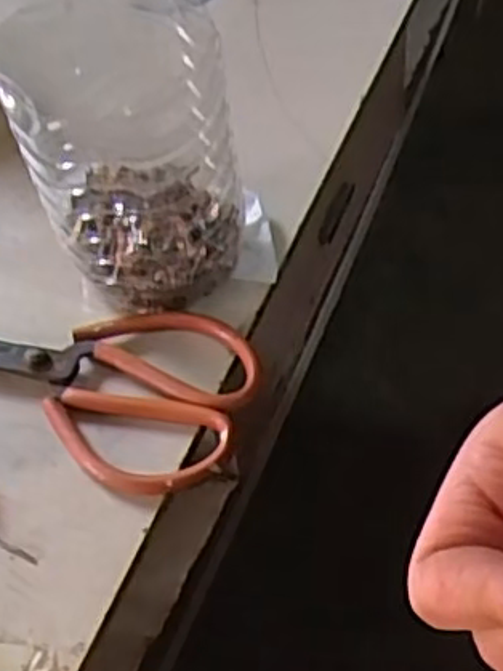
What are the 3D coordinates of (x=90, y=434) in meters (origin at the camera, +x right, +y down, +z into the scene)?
(-0.079, 0.049, 0.465)

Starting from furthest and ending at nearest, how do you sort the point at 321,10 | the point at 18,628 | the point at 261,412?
the point at 261,412 → the point at 321,10 → the point at 18,628

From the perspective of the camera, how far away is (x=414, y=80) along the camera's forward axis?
118.0cm

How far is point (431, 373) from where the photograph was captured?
1030 mm

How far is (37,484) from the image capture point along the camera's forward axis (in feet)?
1.485

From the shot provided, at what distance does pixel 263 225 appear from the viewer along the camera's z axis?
54.1 centimetres

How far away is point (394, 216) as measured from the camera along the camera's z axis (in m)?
1.117

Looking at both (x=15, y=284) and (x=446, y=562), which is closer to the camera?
(x=446, y=562)

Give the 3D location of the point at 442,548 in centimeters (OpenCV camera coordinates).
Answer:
(4.7, 5.2, 22.3)

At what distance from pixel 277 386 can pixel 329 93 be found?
1.007ft

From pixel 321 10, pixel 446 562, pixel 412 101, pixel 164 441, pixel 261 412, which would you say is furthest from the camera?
pixel 412 101

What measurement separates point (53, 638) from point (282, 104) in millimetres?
386

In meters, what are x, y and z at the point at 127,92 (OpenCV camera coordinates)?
(-0.061, -0.121, 0.483)

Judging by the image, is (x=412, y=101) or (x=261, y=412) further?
(x=412, y=101)

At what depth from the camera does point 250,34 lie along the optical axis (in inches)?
26.32

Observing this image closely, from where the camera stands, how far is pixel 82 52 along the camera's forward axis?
1.525ft

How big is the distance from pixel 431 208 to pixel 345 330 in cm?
21.0

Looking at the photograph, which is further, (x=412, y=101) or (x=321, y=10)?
(x=412, y=101)

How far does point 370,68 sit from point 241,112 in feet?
0.384

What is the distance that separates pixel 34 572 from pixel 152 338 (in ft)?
0.454

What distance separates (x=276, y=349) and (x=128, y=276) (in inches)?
17.75

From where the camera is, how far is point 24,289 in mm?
534

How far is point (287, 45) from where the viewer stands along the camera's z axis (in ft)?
2.215
